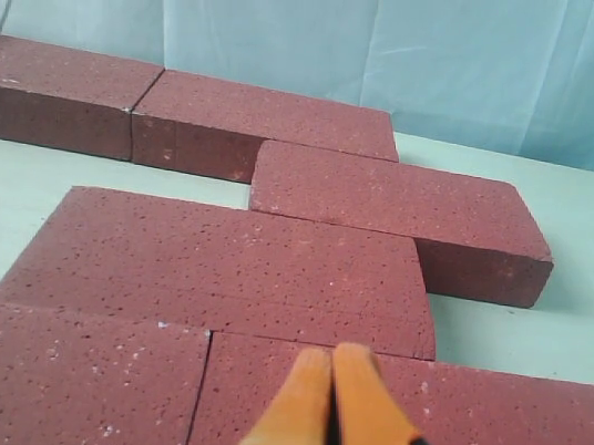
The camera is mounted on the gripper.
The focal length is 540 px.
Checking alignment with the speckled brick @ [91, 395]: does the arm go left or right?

Going by the photo, left.

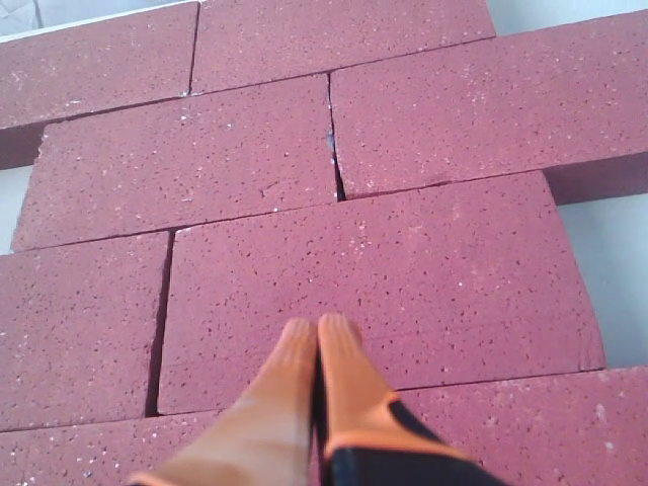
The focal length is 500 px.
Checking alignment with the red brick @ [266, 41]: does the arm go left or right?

Going by the photo, left.

